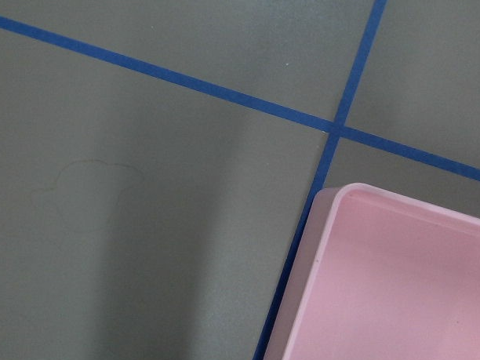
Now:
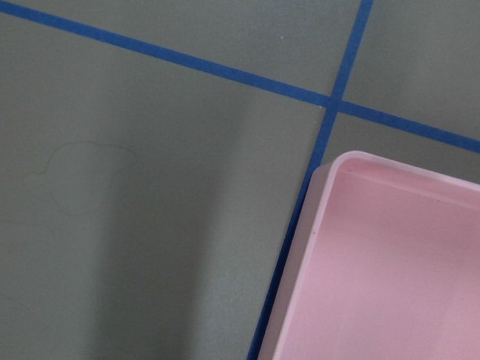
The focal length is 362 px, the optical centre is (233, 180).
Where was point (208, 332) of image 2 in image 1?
[209, 350]
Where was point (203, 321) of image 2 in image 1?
[204, 338]
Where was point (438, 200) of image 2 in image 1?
[437, 225]
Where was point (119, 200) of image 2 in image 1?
[125, 218]
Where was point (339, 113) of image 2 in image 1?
[341, 138]
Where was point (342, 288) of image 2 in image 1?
[341, 309]
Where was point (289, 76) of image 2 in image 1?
[294, 101]
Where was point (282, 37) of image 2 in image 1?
[288, 63]
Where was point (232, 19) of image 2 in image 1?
[239, 45]
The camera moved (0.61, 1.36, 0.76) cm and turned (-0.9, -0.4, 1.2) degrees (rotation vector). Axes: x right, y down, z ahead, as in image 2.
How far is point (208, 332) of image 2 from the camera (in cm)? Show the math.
Same point in image 1: (209, 350)
Lens distortion: small
With the camera's turn undone = (209, 350) rotated by (0.9, 0.4, -1.2) degrees = (215, 343)
Parallax in y = 343 - 332 = 11 px
Pixels from centre = 343 - 180 = 163 px
Depth = (focal length · move down - pixels from centre · move ahead) / parallax = (362 · 1.36 - 163 · 0.76) / 11 = (492.32 - 123.88) / 11 = 368.44 / 11 = 33.5 cm
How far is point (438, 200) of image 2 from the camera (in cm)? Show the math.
Same point in image 1: (437, 225)
Lens distortion: small
With the camera's turn undone = (437, 225) rotated by (0.9, 0.4, -1.2) degrees = (441, 215)
Parallax in y = 215 - 200 = 15 px
Pixels from centre = 215 - 180 = 35 px
Depth = (focal length · move down - pixels from centre · move ahead) / parallax = (362 · 1.36 - 35 · 0.76) / 15 = (492.32 - 26.6) / 15 = 465.72 / 15 = 31.0 cm
